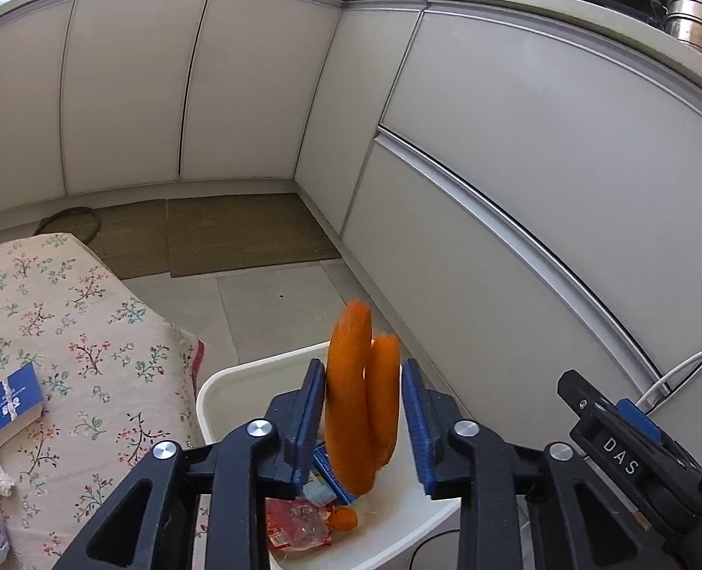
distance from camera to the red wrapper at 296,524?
13.2 inches
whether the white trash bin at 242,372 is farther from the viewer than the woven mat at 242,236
no
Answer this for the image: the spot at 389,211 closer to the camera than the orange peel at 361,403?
no
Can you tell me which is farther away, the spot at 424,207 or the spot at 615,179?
the spot at 424,207
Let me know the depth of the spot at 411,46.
20.3 inches
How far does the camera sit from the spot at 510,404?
17.6 inches
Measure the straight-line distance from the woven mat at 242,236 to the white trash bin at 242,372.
26.2 inches
